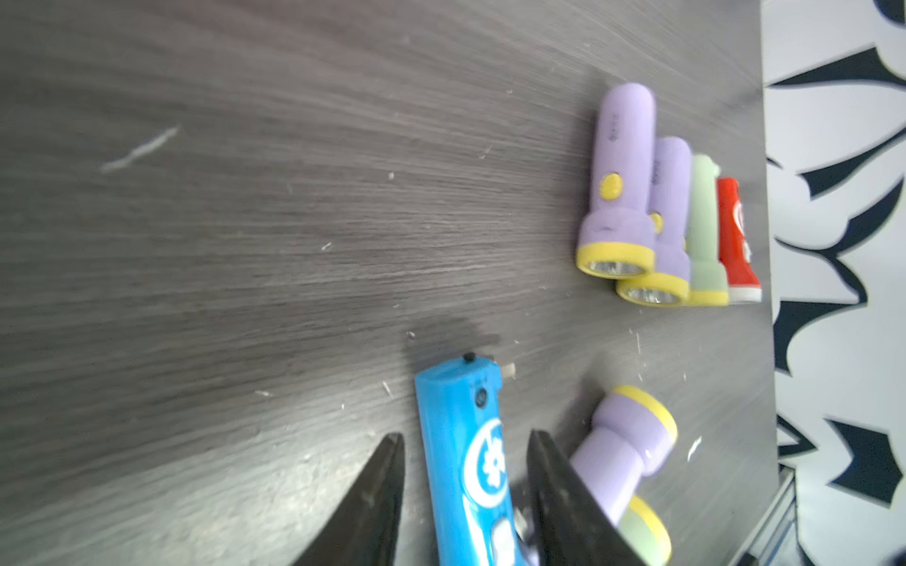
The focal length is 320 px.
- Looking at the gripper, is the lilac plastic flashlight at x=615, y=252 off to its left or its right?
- Right, no doubt.
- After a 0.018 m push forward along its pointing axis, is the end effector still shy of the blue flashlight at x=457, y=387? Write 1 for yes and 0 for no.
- 1
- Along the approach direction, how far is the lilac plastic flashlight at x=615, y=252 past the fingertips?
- 11.1 cm along the approach axis.
